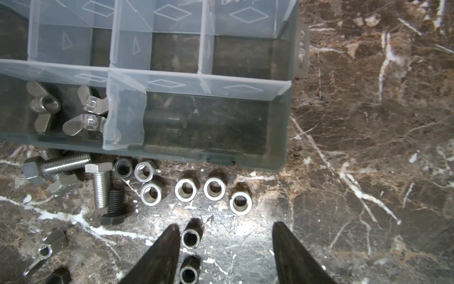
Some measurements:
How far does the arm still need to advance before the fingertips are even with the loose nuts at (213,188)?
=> 3 in from the fingertips.
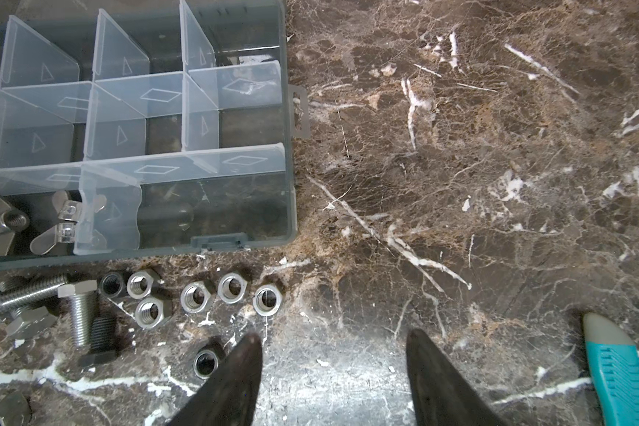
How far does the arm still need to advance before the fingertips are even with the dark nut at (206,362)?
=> 3 in from the fingertips.
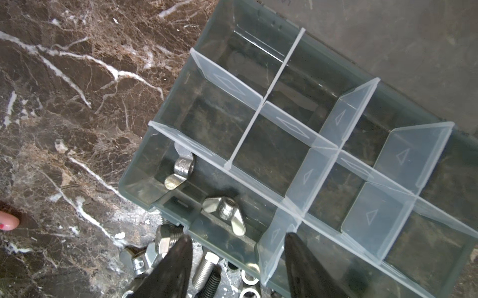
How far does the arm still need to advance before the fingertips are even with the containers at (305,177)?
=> 3 in from the fingertips.
